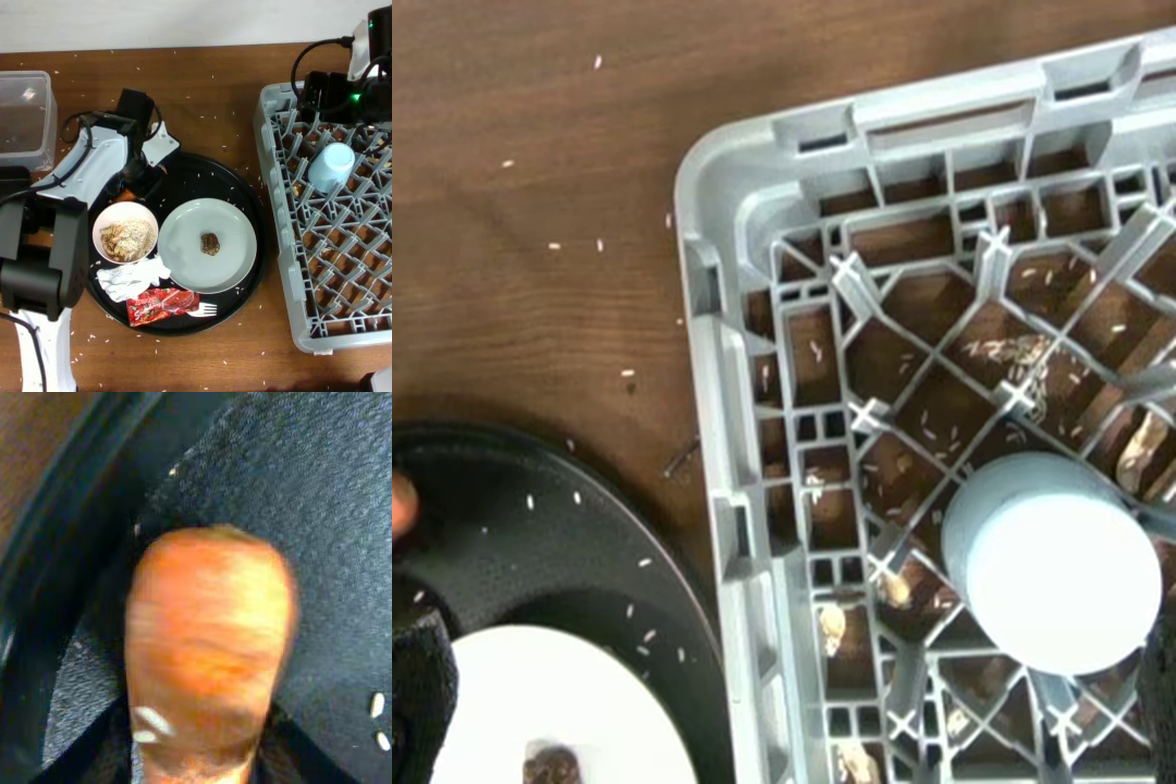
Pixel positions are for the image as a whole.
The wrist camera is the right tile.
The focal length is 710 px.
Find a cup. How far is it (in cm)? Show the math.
Position in the image: (1053, 559)
Endpoints: (974, 618), (1129, 510)
Span in pixels = sqrt((1129 - 974)^2 + (618 - 510)^2) = 189 px
Physical span: about 5.7 cm
Depth = focal length * physical span / span in pixels = 710 * 5.7 / 189 = 21.4 cm
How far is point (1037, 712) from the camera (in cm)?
29.7
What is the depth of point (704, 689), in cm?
34.5
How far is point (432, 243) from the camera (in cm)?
41.0
